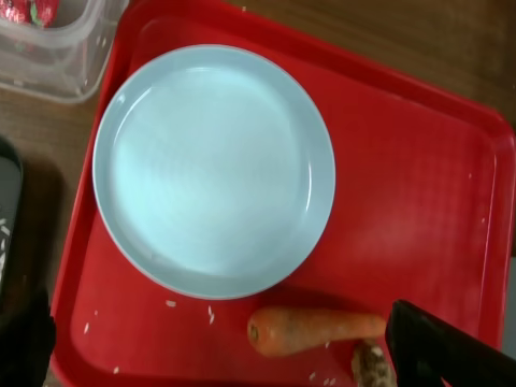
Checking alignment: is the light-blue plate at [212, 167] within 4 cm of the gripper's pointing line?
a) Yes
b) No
a) Yes

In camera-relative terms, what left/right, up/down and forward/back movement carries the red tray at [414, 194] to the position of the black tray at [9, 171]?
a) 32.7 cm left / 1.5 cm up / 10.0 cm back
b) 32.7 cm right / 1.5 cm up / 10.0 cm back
a) 32.7 cm left / 1.5 cm up / 10.0 cm back

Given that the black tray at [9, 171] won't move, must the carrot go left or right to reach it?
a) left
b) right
a) left

